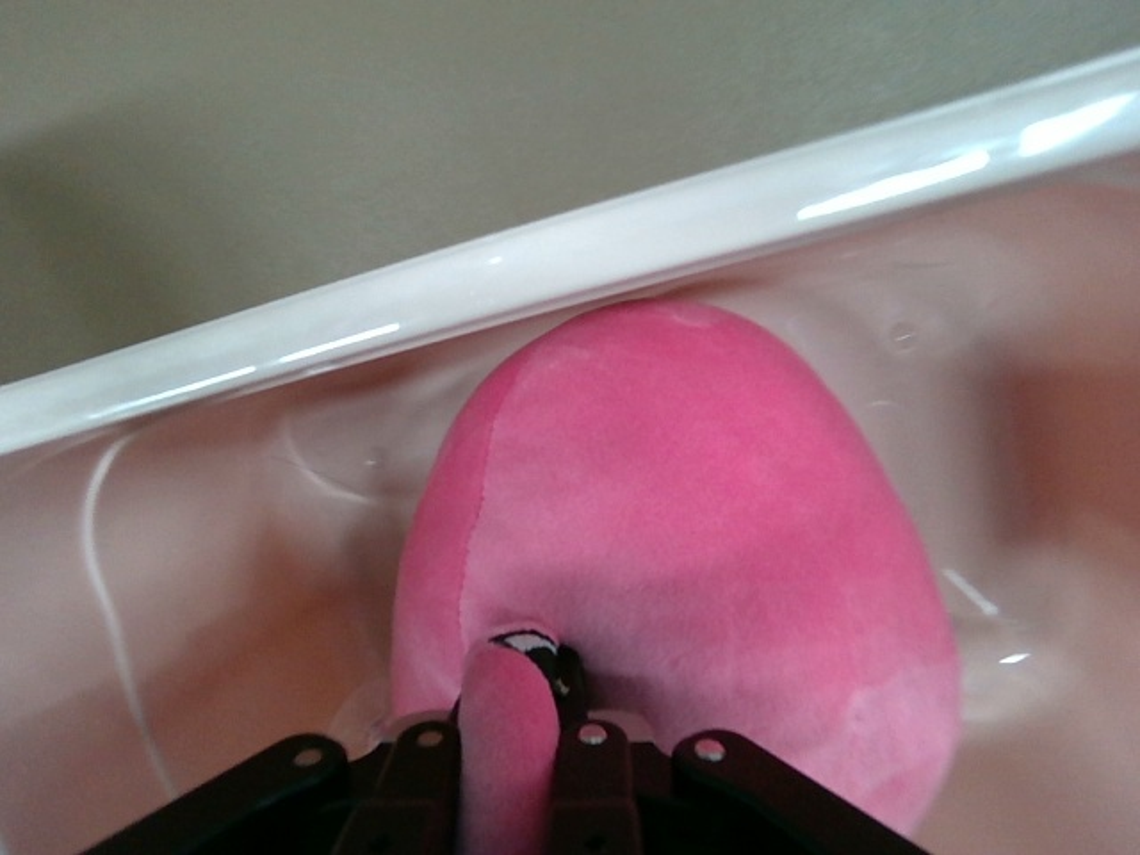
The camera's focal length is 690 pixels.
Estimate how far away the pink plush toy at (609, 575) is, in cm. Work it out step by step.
True span ≈ 13.9 cm
Edges: (399, 587), (924, 558)
Span in pixels = sqrt((924 - 399)^2 + (587 - 558)^2) = 526 px
Depth = focal length * true span / span in pixels = 690 * 13.9 / 526 = 18.2 cm
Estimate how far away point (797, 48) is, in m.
0.218
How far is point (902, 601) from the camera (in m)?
0.172
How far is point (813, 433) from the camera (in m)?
0.182
